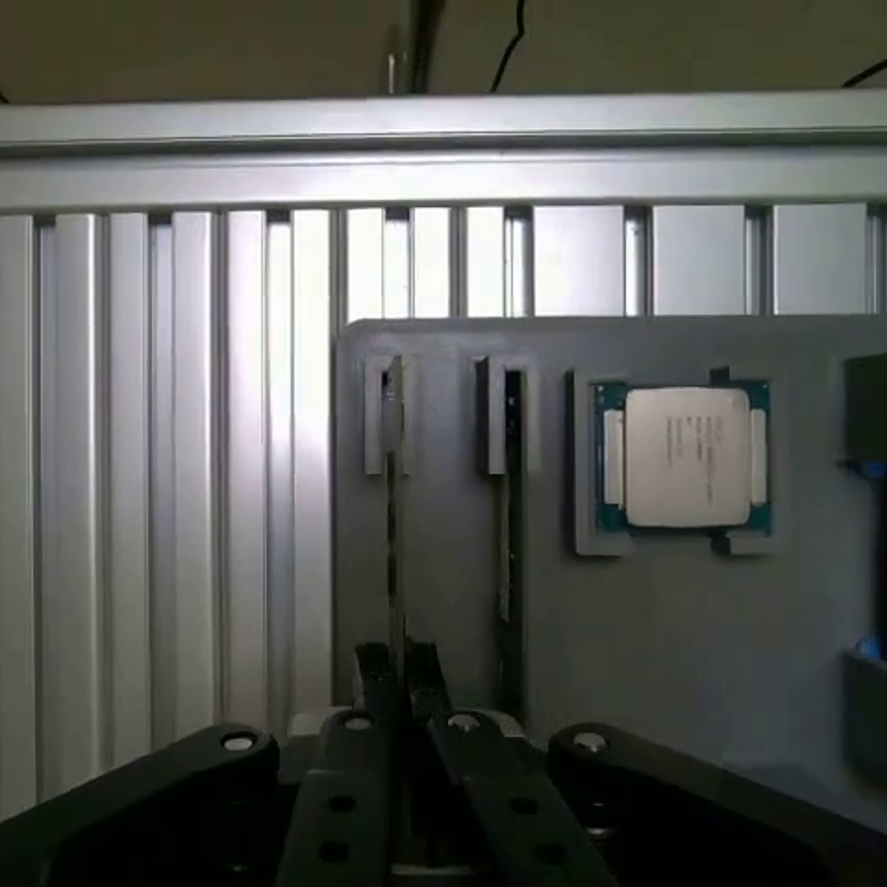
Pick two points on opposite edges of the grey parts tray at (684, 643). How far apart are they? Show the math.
True span ~ 17.3 cm
Edge pixels: (336, 495), (877, 559)
Apparent span = sqrt((877 - 336)**2 + (559 - 495)**2) = 545 px
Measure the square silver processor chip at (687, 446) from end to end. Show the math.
True span ~ 4.2 cm
Edge pixels: (687, 387), (687, 526)
Apparent span = 526 - 387 = 139 px
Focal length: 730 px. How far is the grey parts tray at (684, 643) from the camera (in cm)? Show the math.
Distance = focal length * true span / apparent span = 730 * 17.3 / 545 = 23.2 cm
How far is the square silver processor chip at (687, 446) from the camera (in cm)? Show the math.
Distance = focal length * true span / apparent span = 730 * 4.2 / 139 = 22.1 cm
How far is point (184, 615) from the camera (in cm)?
24.5
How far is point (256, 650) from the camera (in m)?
0.244
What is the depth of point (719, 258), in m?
0.238
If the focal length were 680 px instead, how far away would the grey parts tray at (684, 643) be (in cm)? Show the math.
Distance = focal length * true span / apparent span = 680 * 17.3 / 545 = 21.6 cm
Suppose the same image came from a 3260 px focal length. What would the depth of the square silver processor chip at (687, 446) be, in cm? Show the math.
Distance = focal length * true span / apparent span = 3260 * 4.2 / 139 = 98.5 cm
